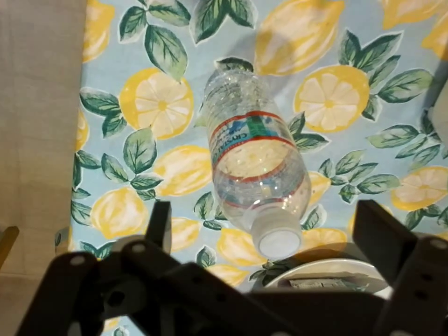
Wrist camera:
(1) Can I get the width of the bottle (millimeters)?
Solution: It measures about 58mm.
